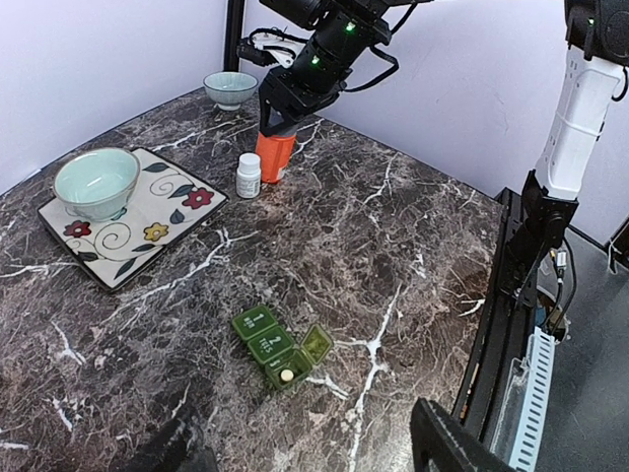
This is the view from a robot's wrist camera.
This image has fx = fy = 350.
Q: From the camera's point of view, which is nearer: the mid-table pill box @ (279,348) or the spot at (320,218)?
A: The mid-table pill box @ (279,348).
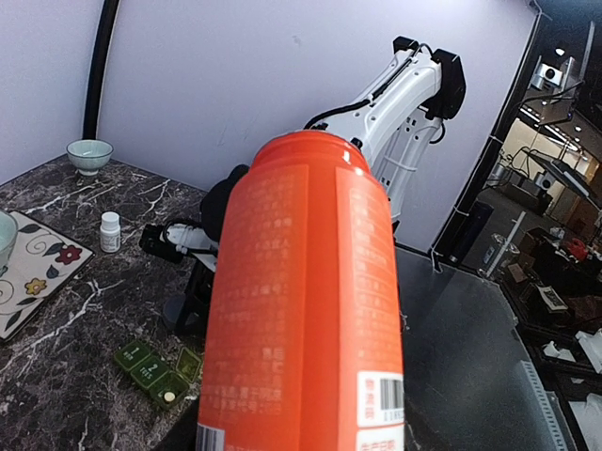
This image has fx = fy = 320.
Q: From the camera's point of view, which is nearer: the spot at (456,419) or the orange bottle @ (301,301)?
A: The orange bottle @ (301,301).
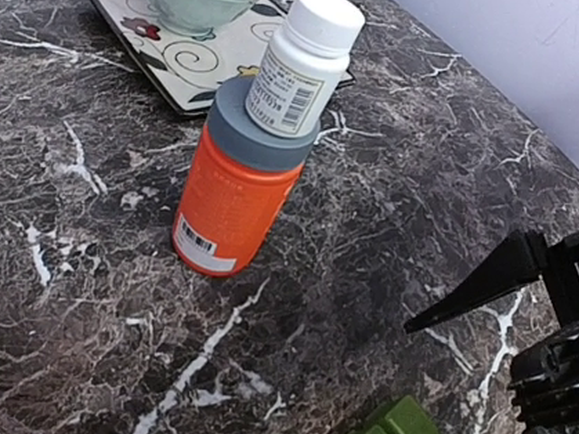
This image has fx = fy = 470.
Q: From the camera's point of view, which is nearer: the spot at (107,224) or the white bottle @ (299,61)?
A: The white bottle @ (299,61).
